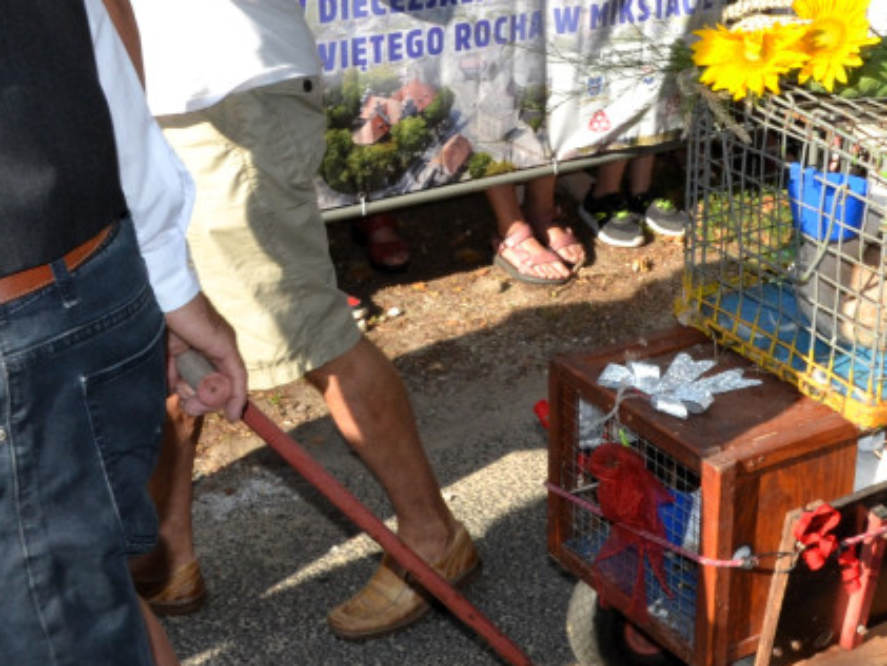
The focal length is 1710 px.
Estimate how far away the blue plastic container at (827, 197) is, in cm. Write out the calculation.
Edges: (788, 200), (867, 200)
True size ≈ 14.5 cm
Size in pixels = 867 - 788 = 79 px
Depth = focal length × true size / size in pixels = 1710 × 14.5 / 79 = 313.9 cm
